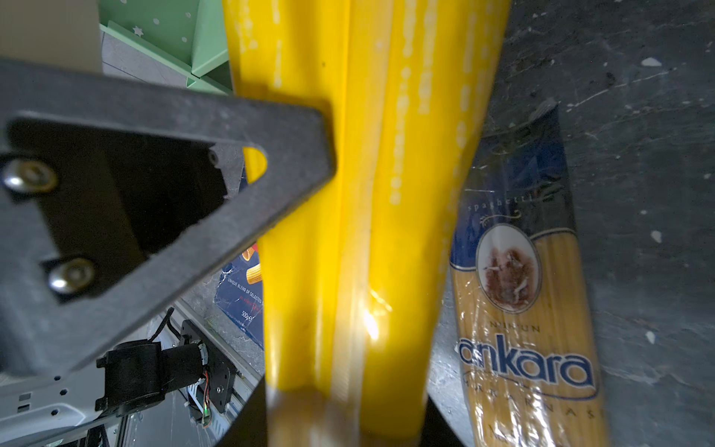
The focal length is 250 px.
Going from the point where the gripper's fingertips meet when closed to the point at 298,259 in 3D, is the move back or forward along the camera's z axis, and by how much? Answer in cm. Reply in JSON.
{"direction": "back", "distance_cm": 3.1}

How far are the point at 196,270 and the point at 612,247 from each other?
236 mm

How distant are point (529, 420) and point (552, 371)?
3.3 centimetres

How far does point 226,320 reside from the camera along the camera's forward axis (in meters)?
0.433

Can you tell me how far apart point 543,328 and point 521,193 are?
0.272 feet

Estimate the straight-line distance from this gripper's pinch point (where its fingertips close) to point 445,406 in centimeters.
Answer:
17.7

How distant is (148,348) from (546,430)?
0.484 metres

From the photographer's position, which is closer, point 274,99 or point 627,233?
point 274,99

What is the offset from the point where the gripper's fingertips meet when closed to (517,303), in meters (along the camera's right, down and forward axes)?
(0.118, -0.001, 0.072)

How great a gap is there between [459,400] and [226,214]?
0.237 m

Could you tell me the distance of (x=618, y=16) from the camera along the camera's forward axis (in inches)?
6.85

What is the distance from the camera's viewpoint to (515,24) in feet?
0.696

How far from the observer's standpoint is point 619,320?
0.520 ft

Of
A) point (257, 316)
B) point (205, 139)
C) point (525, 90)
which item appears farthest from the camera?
point (257, 316)

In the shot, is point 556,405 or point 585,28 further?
point 585,28

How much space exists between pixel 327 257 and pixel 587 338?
18.3cm

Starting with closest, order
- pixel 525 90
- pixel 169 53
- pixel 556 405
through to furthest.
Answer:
pixel 556 405 → pixel 525 90 → pixel 169 53

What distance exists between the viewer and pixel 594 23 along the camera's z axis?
0.595ft

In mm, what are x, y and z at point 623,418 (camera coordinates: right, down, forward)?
(173, 111, 153)

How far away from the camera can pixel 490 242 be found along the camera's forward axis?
0.182m

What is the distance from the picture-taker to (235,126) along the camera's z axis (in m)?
0.059

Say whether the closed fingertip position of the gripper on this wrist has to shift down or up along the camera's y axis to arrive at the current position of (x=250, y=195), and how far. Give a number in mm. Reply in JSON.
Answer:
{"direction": "up", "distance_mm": 57}

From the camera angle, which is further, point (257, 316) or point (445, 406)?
point (257, 316)

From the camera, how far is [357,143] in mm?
54

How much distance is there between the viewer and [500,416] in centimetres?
16.7

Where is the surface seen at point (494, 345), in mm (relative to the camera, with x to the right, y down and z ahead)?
(106, 79, 173)

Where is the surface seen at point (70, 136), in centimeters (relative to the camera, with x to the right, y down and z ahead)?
(-6.3, -1.9, 5.8)
